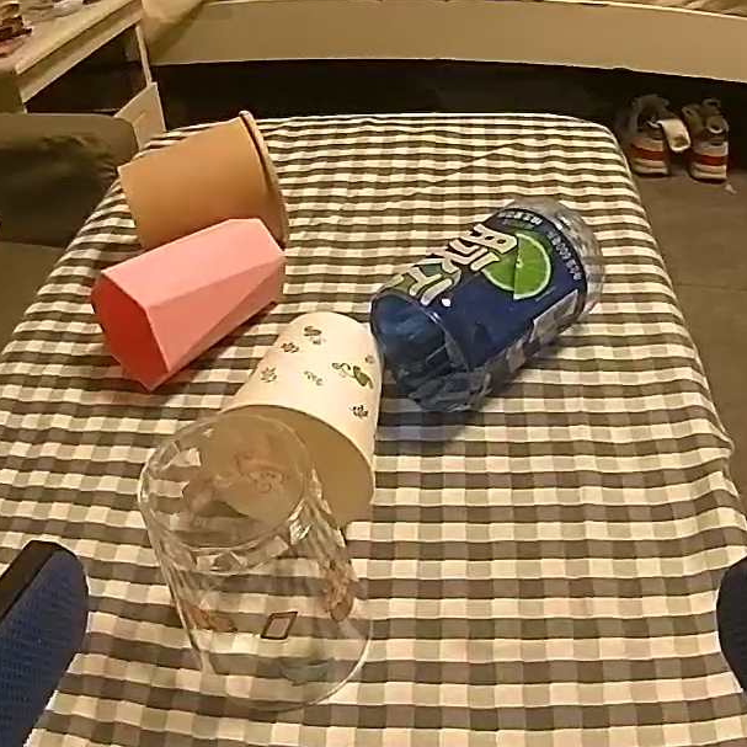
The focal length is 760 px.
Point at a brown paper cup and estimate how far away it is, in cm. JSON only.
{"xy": [218, 175], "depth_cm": 42.4}
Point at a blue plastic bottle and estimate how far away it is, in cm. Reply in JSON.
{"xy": [505, 287], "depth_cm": 34.5}
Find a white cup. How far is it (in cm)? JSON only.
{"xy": [320, 369], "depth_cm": 30.6}
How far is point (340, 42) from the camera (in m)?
1.463
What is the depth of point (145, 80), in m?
1.475
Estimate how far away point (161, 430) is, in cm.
36.3
